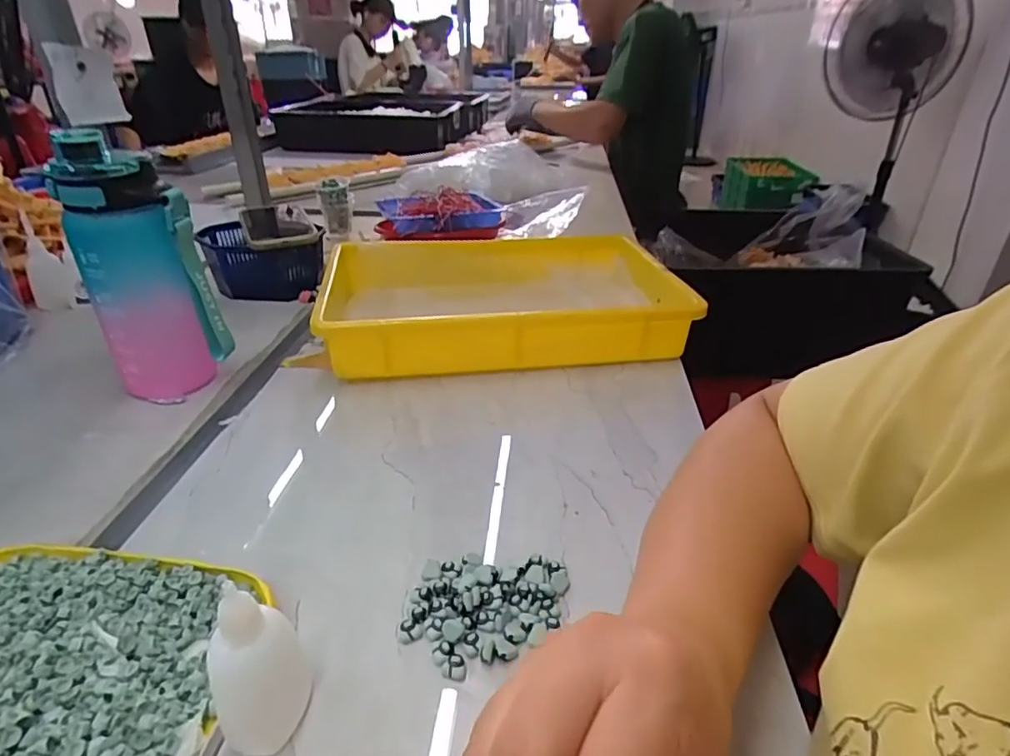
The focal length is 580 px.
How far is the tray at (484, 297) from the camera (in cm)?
63.3
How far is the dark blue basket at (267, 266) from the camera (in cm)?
73.0
